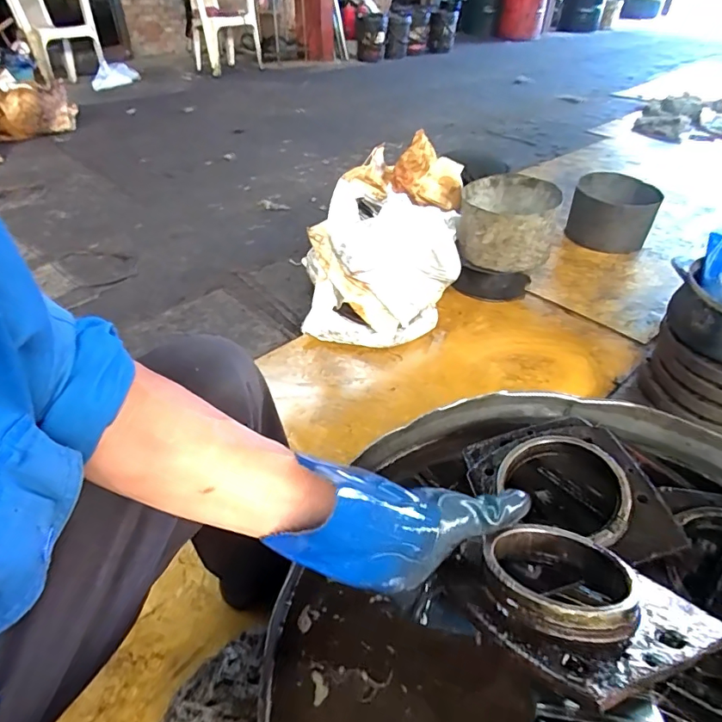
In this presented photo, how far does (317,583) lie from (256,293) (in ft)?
3.828

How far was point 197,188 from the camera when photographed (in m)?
2.124

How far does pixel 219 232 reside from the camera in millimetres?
1826

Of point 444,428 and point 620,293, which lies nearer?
point 444,428

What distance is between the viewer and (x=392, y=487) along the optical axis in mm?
394

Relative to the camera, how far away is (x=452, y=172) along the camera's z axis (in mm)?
1542

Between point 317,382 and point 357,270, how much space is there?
13.57 inches

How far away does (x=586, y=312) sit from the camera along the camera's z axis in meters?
1.452

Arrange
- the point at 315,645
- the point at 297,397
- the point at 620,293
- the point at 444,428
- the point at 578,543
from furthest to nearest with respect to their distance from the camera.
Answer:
the point at 620,293, the point at 297,397, the point at 444,428, the point at 315,645, the point at 578,543

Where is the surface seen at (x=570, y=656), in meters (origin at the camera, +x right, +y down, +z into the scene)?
(0.126, 0.178, 0.304)

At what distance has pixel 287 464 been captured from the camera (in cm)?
38.3

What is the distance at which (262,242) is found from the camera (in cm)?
181.3

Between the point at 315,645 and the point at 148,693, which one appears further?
the point at 148,693

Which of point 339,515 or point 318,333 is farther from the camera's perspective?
point 318,333

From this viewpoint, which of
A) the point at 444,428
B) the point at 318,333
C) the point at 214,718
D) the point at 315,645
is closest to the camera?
the point at 315,645

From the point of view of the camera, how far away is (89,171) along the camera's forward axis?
2144 mm

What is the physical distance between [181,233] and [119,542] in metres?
1.550

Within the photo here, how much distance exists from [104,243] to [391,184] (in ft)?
3.705

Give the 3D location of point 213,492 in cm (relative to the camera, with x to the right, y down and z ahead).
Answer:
(-11.4, 10.0, 37.3)

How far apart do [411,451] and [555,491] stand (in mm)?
169

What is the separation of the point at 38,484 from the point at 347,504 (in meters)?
0.192

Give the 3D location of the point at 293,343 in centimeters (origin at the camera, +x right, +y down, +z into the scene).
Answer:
(-19.4, -5.2, 135.3)

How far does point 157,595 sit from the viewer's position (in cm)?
83.3
